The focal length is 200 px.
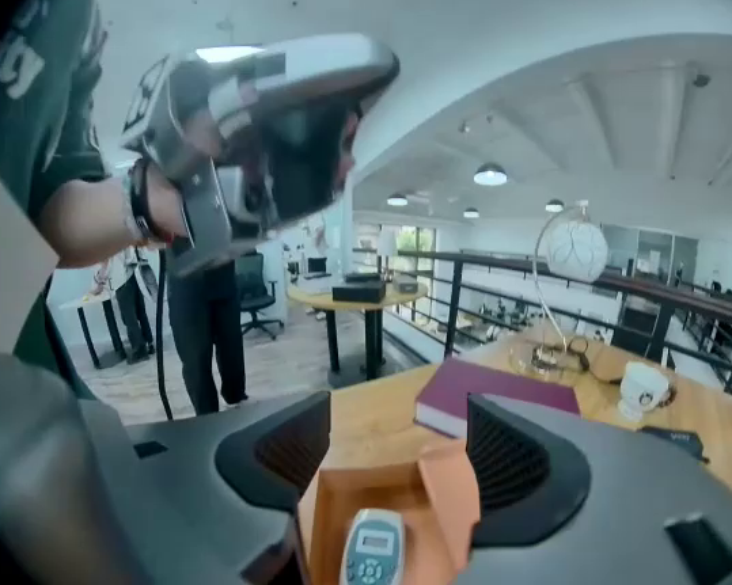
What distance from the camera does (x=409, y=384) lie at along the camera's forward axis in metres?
0.41

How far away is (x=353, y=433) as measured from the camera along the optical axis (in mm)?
298

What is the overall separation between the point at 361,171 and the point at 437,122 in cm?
144.1

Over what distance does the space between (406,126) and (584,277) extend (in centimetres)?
201.8

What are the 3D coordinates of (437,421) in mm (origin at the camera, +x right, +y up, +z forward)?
(108, -205, 278)

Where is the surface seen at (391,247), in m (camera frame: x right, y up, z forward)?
(0.180, 0.320, 1.430)

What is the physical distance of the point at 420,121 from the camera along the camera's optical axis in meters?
1.40

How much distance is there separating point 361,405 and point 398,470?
7.16 inches

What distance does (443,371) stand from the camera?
14.50 inches

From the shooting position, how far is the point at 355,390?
1.321 ft

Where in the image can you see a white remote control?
(368,562)

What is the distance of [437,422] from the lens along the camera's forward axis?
279 millimetres

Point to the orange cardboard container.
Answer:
[450,489]

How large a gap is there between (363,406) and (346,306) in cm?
64.7

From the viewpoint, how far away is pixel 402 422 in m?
0.31

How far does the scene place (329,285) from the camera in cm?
117.0
